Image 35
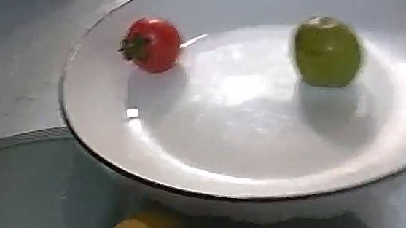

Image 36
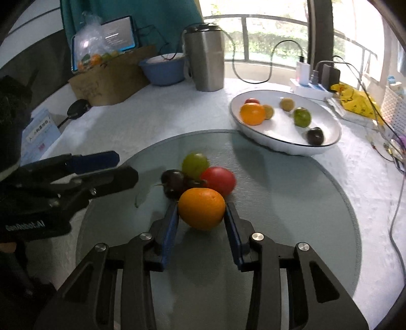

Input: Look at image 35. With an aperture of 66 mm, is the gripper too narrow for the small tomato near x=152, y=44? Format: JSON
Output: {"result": false}
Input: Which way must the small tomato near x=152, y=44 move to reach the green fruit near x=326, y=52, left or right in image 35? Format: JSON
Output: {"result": "right"}
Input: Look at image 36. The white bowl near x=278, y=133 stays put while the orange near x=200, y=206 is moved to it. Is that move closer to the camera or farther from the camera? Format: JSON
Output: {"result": "farther"}
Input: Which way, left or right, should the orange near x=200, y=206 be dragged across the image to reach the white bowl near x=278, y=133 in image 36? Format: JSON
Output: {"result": "right"}
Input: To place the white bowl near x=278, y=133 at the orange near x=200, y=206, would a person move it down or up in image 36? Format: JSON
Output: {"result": "down"}
